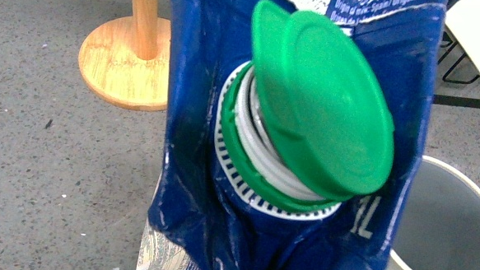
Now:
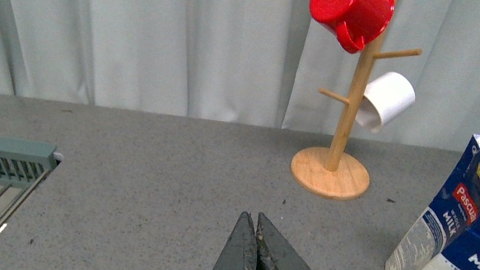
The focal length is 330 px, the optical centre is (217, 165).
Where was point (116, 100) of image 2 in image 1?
out of view
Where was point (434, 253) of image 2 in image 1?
hidden
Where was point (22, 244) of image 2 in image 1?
out of view
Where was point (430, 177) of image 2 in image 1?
hidden
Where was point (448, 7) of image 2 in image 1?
out of view
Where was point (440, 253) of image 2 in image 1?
out of view
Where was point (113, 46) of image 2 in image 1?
out of view
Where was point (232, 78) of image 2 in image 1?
out of view
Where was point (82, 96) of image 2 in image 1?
out of view
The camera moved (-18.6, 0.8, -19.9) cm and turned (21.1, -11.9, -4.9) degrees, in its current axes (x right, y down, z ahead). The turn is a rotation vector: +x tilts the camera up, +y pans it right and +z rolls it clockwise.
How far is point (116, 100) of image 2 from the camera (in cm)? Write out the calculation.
Same point in image 1: out of view, so can't triangulate
Estimated depth ≈ 69.3 cm
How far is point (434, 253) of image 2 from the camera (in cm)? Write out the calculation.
Same point in image 1: hidden, so can't triangulate
Estimated depth ≈ 31.6 cm
